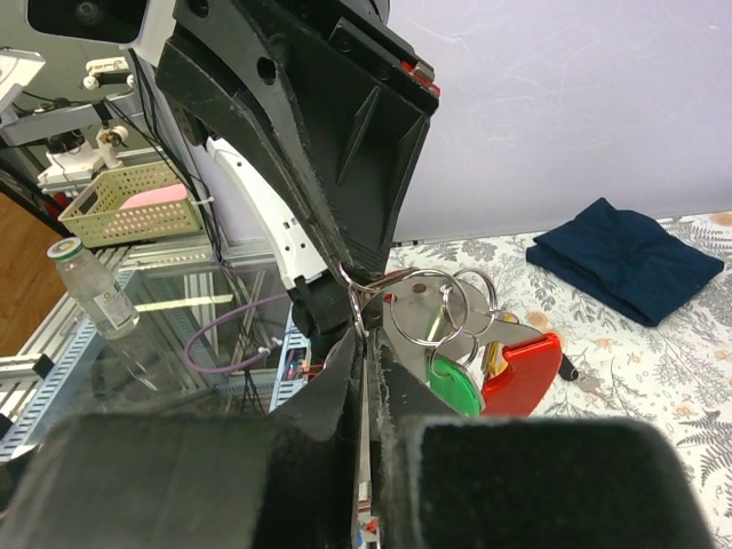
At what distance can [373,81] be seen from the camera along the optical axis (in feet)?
0.56

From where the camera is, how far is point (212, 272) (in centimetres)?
84.2

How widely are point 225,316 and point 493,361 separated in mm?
640

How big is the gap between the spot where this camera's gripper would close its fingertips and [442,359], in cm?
2.7

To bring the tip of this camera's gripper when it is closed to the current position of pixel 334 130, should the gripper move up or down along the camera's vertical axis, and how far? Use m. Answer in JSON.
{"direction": "up", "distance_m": 0.074}

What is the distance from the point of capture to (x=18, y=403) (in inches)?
25.58

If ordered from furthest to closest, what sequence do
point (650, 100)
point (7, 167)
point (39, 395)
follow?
point (7, 167), point (650, 100), point (39, 395)

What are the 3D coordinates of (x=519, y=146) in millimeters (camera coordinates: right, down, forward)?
(252, -223, 751)

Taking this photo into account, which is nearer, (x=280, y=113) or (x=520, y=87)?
(x=280, y=113)

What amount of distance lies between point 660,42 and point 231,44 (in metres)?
0.73

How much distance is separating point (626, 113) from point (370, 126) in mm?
704

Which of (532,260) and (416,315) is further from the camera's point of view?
(532,260)

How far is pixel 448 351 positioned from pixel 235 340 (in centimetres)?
59.4

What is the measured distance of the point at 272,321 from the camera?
71.3 centimetres

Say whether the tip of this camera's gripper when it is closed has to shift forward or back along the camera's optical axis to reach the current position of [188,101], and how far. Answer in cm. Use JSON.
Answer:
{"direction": "forward", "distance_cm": 2.6}

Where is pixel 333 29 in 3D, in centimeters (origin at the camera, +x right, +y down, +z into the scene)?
(-1.4, -9.5, 16.8)

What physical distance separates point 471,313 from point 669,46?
28.80 inches

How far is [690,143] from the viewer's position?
739 mm

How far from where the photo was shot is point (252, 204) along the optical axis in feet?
1.66

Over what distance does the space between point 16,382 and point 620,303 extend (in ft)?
2.95

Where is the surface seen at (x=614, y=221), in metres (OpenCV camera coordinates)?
(0.379, -0.090, 0.688)

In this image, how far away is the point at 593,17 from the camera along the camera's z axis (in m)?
0.62

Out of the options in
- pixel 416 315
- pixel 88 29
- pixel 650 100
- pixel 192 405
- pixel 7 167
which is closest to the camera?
pixel 416 315

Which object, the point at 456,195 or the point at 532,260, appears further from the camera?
the point at 456,195

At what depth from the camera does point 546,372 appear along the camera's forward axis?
16.8 cm

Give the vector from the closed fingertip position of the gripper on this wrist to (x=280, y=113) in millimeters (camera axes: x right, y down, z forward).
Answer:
(-30, -76, 6)

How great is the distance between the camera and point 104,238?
0.95 m
